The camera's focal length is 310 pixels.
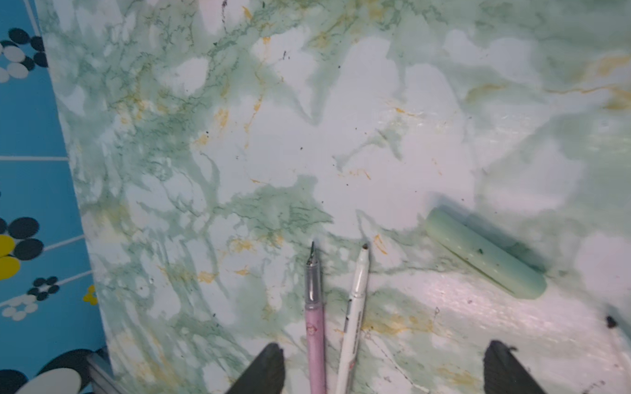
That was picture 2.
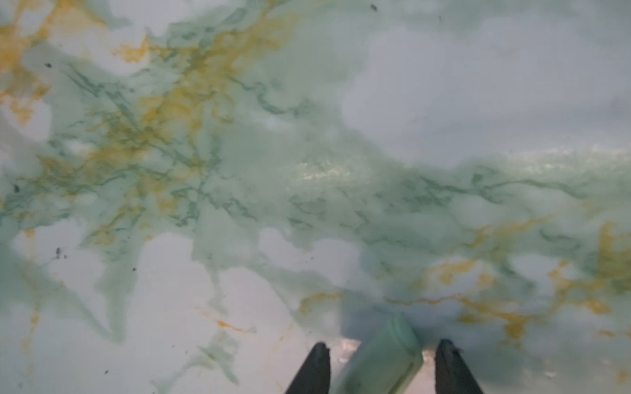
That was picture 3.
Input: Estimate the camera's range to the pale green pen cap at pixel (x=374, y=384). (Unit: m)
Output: Approximately 0.092 metres
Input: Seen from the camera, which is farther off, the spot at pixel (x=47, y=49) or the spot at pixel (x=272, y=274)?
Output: The spot at pixel (x=47, y=49)
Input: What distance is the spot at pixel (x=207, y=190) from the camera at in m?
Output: Approximately 0.119 metres
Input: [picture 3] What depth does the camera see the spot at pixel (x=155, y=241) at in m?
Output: Approximately 0.135 metres
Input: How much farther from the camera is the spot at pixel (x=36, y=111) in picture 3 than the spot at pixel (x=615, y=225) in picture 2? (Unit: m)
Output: 0.047 metres
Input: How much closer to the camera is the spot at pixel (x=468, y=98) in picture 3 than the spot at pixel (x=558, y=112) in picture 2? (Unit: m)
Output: 0.031 metres
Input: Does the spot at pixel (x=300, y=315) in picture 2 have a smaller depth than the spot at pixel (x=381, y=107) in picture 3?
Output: No
